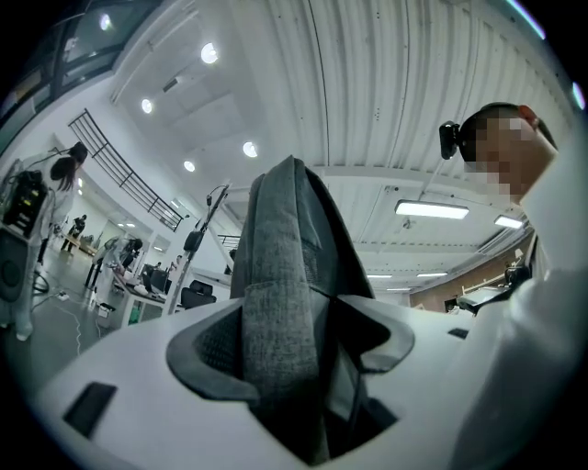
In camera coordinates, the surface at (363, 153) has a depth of 1.2 metres.
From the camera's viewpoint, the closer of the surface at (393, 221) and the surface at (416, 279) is the surface at (393, 221).
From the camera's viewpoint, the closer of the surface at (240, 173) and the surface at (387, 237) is the surface at (240, 173).
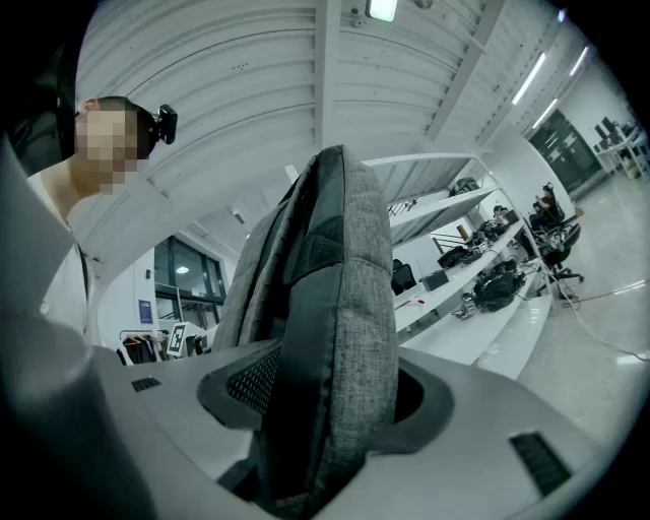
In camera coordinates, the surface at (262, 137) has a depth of 1.2 metres.
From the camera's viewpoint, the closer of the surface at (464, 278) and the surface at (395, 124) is the surface at (464, 278).
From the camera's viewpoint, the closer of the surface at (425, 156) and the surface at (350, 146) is the surface at (425, 156).
